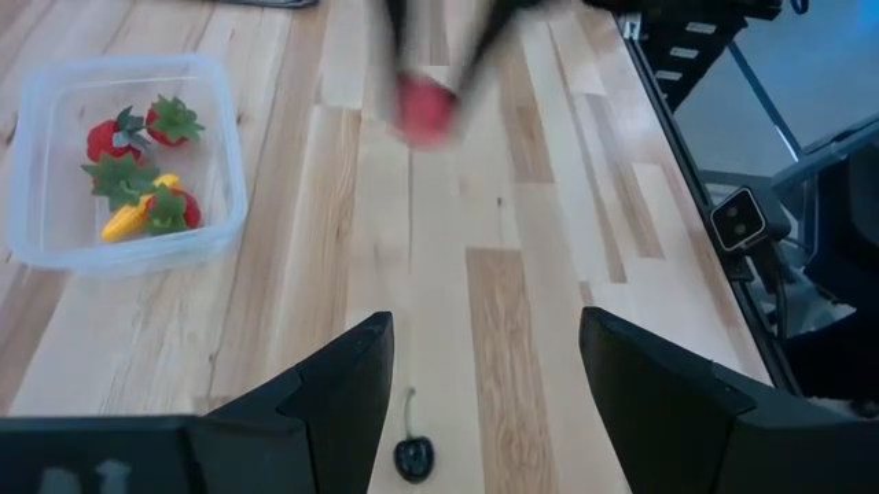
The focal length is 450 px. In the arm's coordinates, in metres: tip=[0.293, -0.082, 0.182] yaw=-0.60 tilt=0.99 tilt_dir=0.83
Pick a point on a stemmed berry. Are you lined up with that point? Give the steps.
Stemmed berry: pixel (412, 454)
Going straight down, the gripper lands at: (397, 470)
Gap right in the image ≈ 0.009 m
Gap up in the image ≈ 0.008 m
Image right, in the arm's axes = (cos(yaw), sin(yaw)) = (cos(-0.60), sin(-0.60)) = (0.825, -0.565)
Image up, in the arm's axes = (-sin(yaw), cos(yaw)) = (0.565, 0.825)
Move = gap right × image right + gap up × image up = 0.009 × (0.825, -0.565) + 0.008 × (0.565, 0.825) = (0.012, 0.002) m
New position = tip + move = (0.293, -0.082) + (0.012, 0.002) = (0.305, -0.080) m
Length of the move = √(0.012² + 0.002²) = 0.012 m
Lined up (within 0.02 m)? 0.012 < 0.02, so yes
